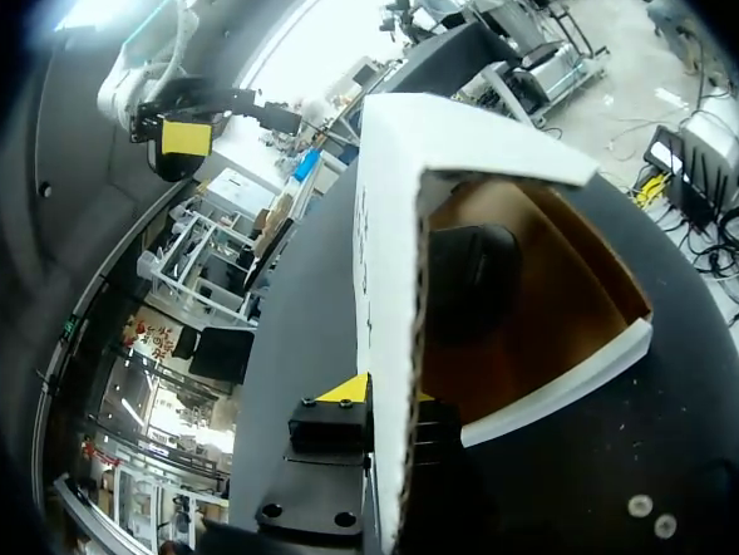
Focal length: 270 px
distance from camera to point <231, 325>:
295 centimetres
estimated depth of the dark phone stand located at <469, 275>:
15 centimetres
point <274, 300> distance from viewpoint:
65 centimetres
